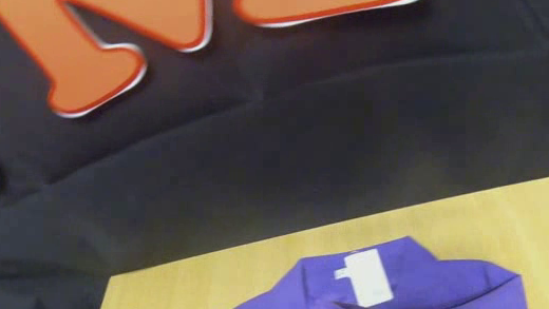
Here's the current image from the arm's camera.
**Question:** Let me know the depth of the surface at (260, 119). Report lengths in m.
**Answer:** 0.355m

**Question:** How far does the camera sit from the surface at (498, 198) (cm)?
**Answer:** 48.1cm

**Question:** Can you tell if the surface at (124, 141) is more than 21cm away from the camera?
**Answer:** Yes

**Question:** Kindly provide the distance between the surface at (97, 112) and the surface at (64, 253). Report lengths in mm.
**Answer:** 396mm

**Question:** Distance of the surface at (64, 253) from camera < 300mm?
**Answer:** No

